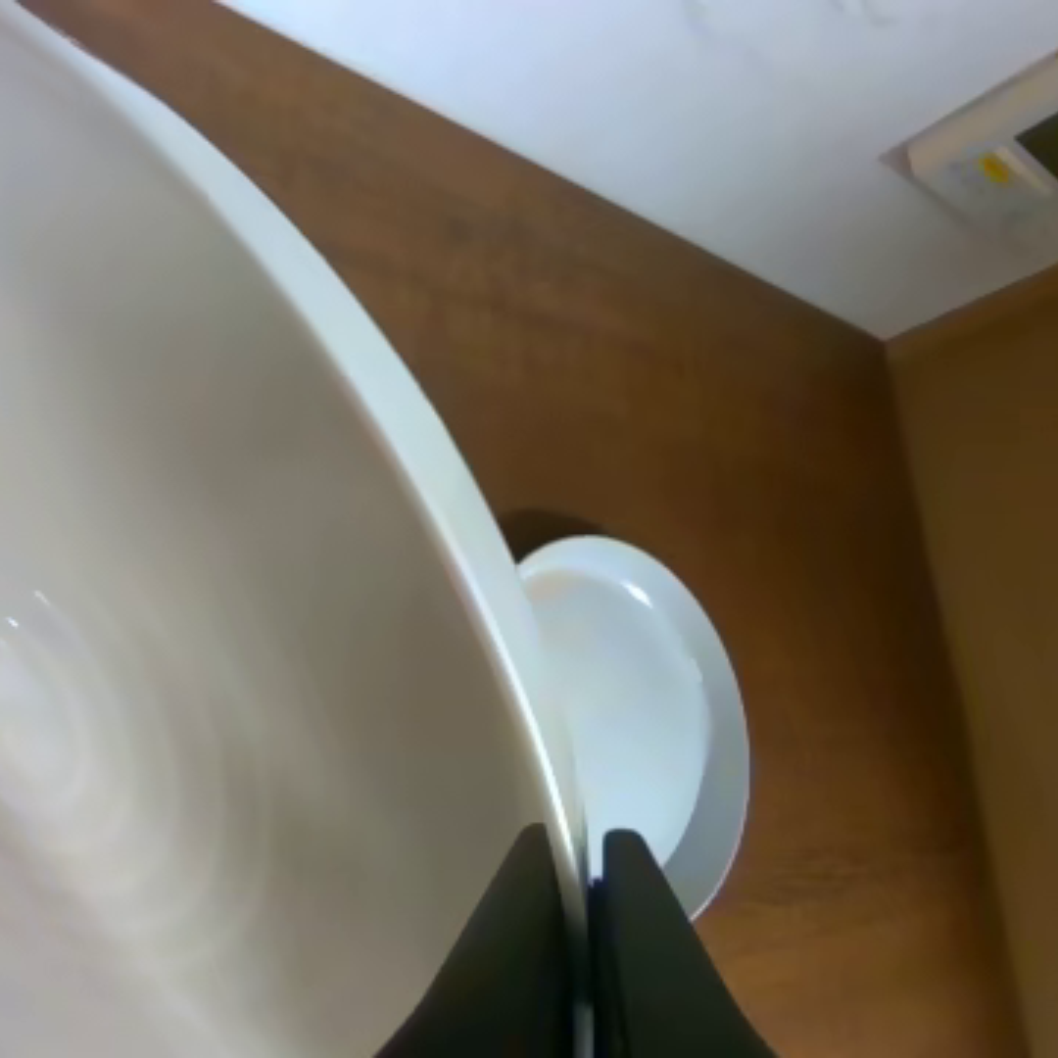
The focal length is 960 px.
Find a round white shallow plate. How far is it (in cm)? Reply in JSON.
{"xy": [639, 671], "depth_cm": 49.0}
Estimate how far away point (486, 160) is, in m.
0.528
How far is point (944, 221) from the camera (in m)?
0.665
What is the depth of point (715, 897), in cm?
48.7
